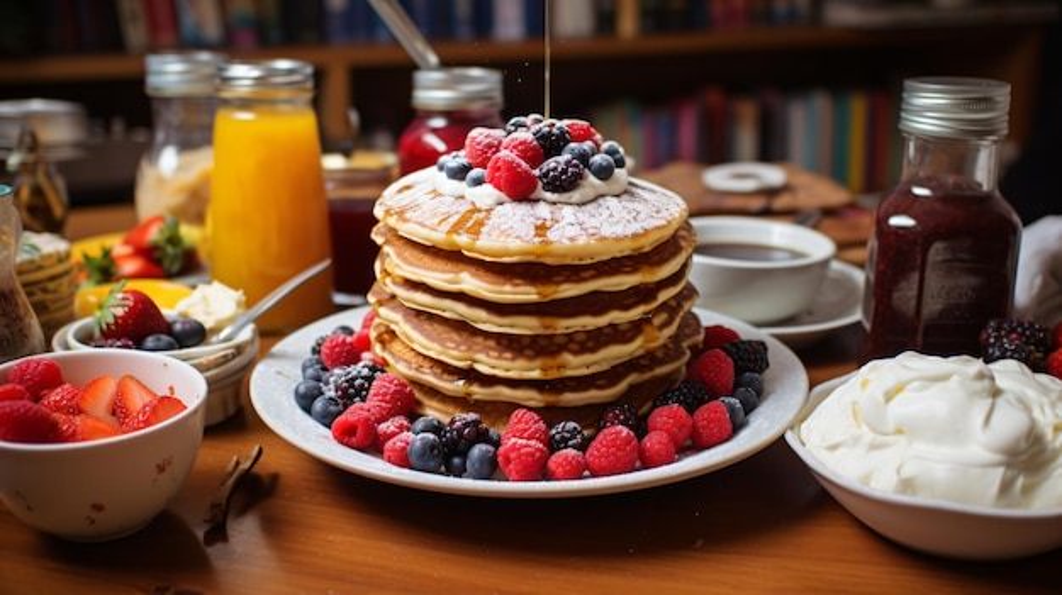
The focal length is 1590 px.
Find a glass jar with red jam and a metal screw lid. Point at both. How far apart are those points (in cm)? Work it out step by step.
Glass jar with red jam: pixel (942, 226), depth ≈ 75.0 cm
Metal screw lid: pixel (955, 107), depth ≈ 73.9 cm
Offset across the image ≈ 5.5 cm
Depth offset = 75.0 - 73.9 = 1.1 cm
Total distance = sqrt(offset across the image^2 + depth offset^2) = sqrt(5.5^2 + 1.1^2) = 5.6 cm
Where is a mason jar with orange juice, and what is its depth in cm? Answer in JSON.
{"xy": [270, 189], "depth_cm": 88.6}
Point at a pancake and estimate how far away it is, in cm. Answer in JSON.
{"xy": [526, 273], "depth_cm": 70.1}
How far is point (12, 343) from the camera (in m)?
0.73
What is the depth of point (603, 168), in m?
0.74
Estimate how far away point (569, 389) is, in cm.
70.8
